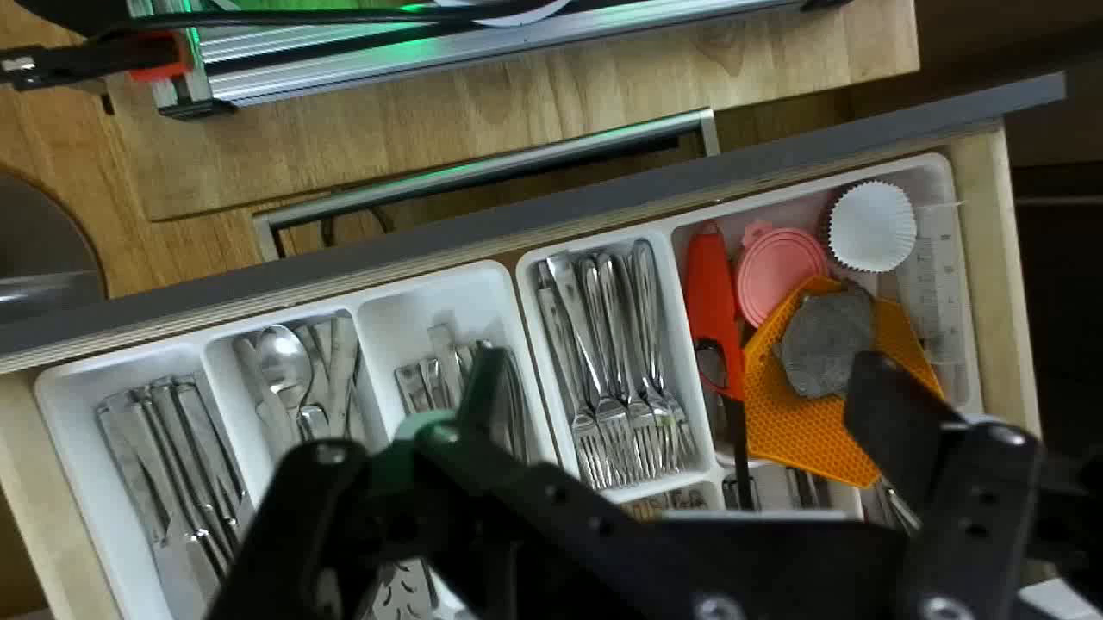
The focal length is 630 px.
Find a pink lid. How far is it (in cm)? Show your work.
Pixel: (782, 268)
Edge pixels: (736, 289), (809, 232)
Size in pixels = √((809 − 736)² + (289 − 232)²) = 93 px
Real size ≈ 8.2 cm
Distance = focal length × real size ÷ size in pixels = 630 × 8.2 ÷ 93 = 55.5 cm
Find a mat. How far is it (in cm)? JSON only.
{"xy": [806, 439], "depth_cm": 54.1}
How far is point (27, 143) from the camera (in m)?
1.22
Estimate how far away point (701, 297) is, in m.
0.52
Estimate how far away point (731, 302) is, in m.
0.52
